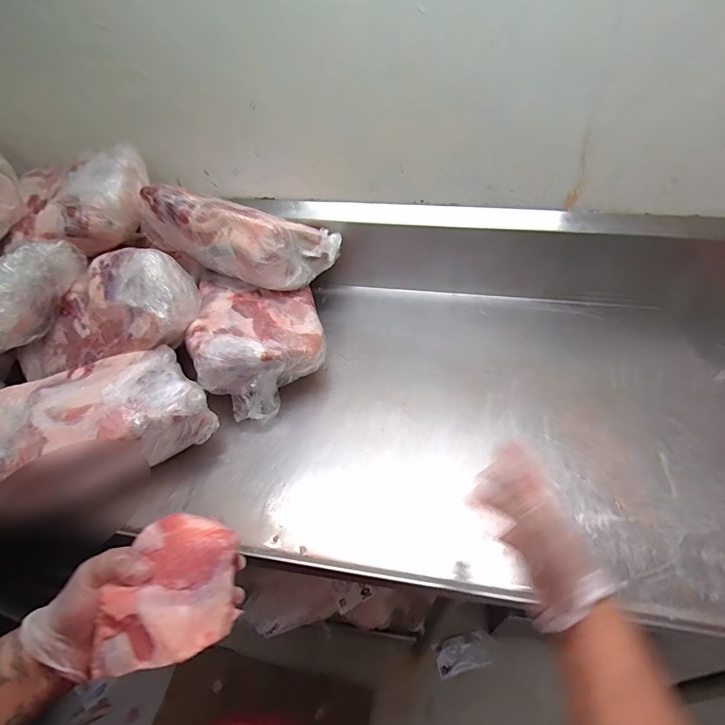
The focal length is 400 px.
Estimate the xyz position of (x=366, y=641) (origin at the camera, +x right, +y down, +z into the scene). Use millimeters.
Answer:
(10, 791, 1136)

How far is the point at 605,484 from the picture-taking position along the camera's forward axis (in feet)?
2.06

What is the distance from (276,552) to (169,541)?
22.8 cm

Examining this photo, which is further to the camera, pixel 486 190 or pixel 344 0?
pixel 486 190

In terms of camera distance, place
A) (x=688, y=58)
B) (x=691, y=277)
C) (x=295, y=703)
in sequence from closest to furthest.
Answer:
(x=688, y=58), (x=691, y=277), (x=295, y=703)

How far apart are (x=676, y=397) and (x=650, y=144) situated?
1.559ft

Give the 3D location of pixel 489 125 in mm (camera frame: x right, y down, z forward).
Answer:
(245, -459, 774)

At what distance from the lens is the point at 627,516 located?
0.59m

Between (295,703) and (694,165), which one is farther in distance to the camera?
(295,703)

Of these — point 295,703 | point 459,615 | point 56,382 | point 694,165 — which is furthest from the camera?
point 459,615

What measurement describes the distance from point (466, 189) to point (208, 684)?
1437 millimetres

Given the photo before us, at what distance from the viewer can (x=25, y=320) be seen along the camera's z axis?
0.64 m

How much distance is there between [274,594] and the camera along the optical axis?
0.88 m

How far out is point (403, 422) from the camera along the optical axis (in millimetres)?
725

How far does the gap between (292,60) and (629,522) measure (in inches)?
40.44

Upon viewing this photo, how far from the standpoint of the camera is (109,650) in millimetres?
332

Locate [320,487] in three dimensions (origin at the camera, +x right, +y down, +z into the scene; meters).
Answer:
(-0.068, 0.200, 0.643)

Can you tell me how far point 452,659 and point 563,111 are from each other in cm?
138.5

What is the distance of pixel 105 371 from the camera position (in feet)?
2.05

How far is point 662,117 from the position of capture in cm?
71.9

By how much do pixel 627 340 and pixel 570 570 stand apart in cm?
69.8

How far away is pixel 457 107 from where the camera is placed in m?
0.76

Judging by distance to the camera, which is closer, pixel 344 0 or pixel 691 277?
pixel 344 0
